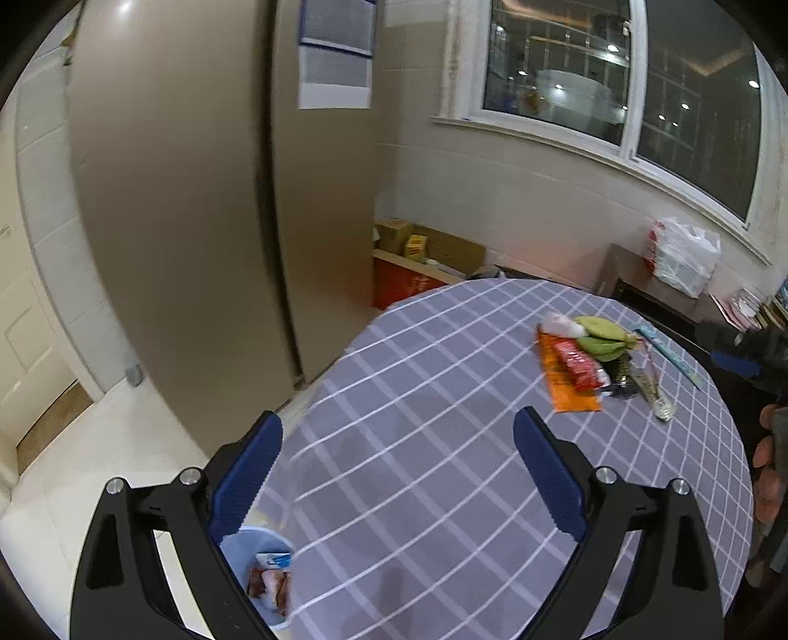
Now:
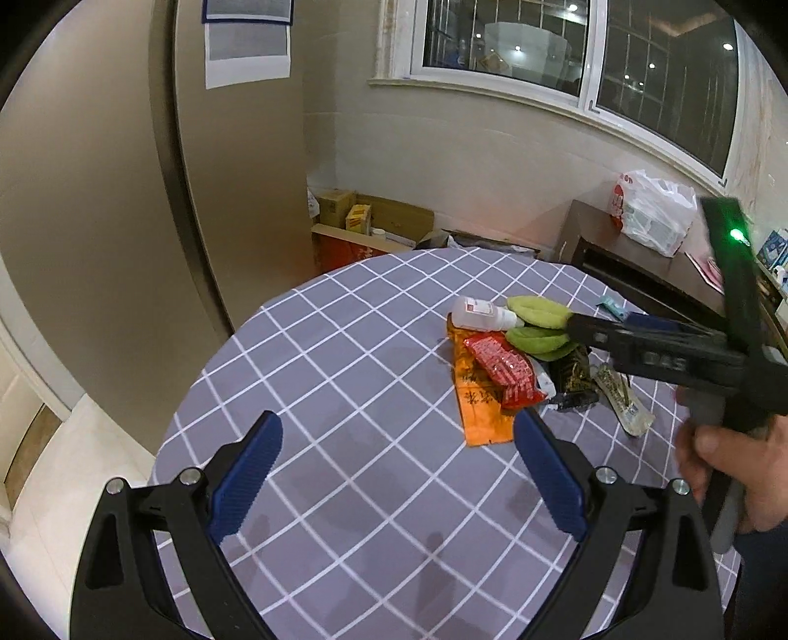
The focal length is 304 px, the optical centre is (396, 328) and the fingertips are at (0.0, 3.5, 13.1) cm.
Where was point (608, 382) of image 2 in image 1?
[643, 381]
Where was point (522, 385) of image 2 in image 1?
[589, 374]
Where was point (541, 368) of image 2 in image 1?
[600, 365]
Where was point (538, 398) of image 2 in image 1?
[598, 385]
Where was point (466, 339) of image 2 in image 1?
[551, 342]
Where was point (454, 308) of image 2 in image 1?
[543, 320]
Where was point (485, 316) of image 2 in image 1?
[564, 326]
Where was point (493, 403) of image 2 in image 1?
[569, 386]
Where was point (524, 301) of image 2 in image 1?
[588, 319]
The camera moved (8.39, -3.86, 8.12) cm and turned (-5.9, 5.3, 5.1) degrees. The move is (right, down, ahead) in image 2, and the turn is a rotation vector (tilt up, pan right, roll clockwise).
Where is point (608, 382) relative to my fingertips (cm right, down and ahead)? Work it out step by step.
In image 1: (643, 381)
Lens distortion: large, but it has little effect on this depth
Without the rotation = (643, 381) rotated by (5.9, -5.3, -5.1) degrees = (600, 328)
Parallax in y = 328 − 382 = -54 px
Pixels from centre = 328 − 328 = 0 px
Depth = (focal length × move down − pixels from centre × move ahead) ÷ parallax = (304 × (-3.86) − 0 × 8.12) ÷ (-54) = (-1173.44 − 0) ÷ (-54) = -1173.44 ÷ (-54) = 21.7 cm
Right of the camera ≈ 18.6 cm
Down from the camera ≈ 4.7 cm
From the fingertips = (right, down, depth) − fingertips = (18.6, 4.7, 21.7) − (0.0, 3.5, 13.1) = (18.6, 1.2, 8.6) cm
If I closed now, would that point be between the fingertips? no
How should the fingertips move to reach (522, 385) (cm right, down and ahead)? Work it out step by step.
In image 1: (589, 374)
Lens distortion: large, but it has little effect on this depth
Without the rotation = (589, 374) rotated by (5.9, -5.3, -5.1) degrees = (552, 326)
Parallax in y = 326 − 385 = -59 px
Pixels from centre = 326 − 328 = -2 px
Depth = (focal length × move down − pixels from centre × move ahead) ÷ parallax = (304 × (-3.86) − (-2) × 8.12) ÷ (-59) = (-1173.44 − (-16.24)) ÷ (-59) = -1157.2 ÷ (-59) = 19.6 cm
Right of the camera ≈ 8.7 cm
Down from the camera ≈ 3.9 cm
From the fingertips = (right, down, depth) − fingertips = (8.7, 3.9, 19.6) − (0.0, 3.5, 13.1) = (8.7, 0.4, 6.5) cm
If I closed now, would that point be between the fingertips? no
